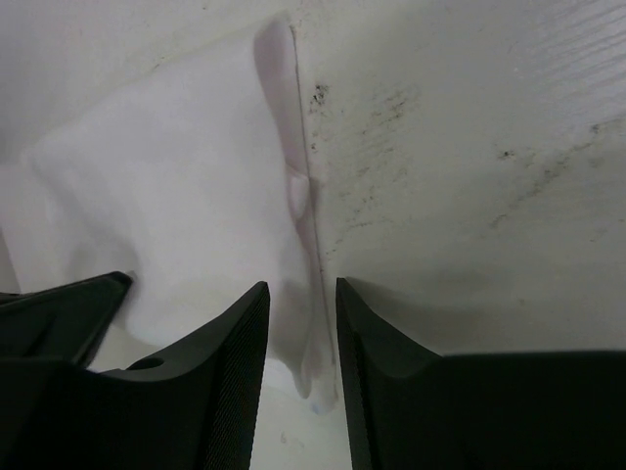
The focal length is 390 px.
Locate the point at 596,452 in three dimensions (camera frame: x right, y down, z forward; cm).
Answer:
(2.1, 1.6, 2.9)

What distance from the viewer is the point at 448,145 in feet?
0.362

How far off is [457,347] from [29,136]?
0.462 m

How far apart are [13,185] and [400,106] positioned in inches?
22.68

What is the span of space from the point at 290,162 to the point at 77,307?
0.165m

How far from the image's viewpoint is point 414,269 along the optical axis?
12.7 centimetres

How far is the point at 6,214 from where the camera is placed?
0.583 meters

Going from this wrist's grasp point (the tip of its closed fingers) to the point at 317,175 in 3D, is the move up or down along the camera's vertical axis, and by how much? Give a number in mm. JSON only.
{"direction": "up", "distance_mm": 43}

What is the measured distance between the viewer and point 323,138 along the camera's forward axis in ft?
0.460

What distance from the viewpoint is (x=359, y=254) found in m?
0.141

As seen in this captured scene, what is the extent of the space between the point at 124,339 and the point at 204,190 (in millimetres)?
215

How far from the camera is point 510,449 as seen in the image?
0.096 ft

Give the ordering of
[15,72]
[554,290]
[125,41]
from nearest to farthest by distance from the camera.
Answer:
1. [554,290]
2. [125,41]
3. [15,72]

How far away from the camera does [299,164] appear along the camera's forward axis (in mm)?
150

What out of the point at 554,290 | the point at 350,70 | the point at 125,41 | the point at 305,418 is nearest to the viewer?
the point at 554,290

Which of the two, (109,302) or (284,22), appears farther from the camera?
(109,302)

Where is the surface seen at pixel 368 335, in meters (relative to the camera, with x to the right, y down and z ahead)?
(0.013, 0.023, 0.091)

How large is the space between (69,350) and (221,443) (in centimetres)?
20.2

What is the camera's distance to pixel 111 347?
367 mm

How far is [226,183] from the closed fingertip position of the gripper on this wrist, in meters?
0.063

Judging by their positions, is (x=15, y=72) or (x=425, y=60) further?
(x=15, y=72)

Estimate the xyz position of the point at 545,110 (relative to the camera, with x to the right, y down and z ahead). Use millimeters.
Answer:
(56, -31, 93)

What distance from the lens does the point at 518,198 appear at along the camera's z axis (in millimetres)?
101

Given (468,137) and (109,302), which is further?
(109,302)

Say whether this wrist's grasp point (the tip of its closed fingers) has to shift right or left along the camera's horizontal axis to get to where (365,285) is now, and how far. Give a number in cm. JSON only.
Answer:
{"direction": "right", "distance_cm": 2.4}

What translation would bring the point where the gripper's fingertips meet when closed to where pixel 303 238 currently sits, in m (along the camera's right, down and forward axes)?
(0.000, -0.019, 0.009)
